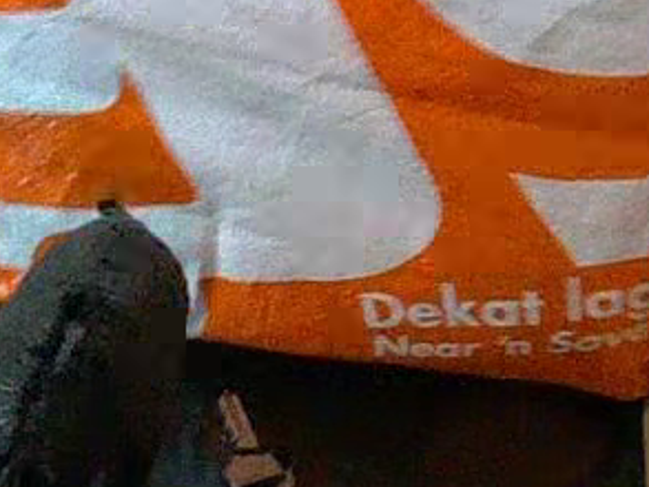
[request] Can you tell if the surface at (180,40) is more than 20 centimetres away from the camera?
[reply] yes
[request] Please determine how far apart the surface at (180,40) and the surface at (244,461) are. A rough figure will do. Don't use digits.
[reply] fourteen centimetres
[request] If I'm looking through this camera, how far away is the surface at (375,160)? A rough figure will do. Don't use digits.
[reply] twenty-five centimetres
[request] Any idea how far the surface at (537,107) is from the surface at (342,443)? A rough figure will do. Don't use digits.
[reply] fifteen centimetres
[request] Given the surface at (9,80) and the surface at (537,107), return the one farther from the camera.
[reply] the surface at (9,80)
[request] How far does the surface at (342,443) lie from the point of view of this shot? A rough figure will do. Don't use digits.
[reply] thirty-two centimetres
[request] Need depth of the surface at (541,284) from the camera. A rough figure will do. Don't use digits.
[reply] twenty-seven centimetres
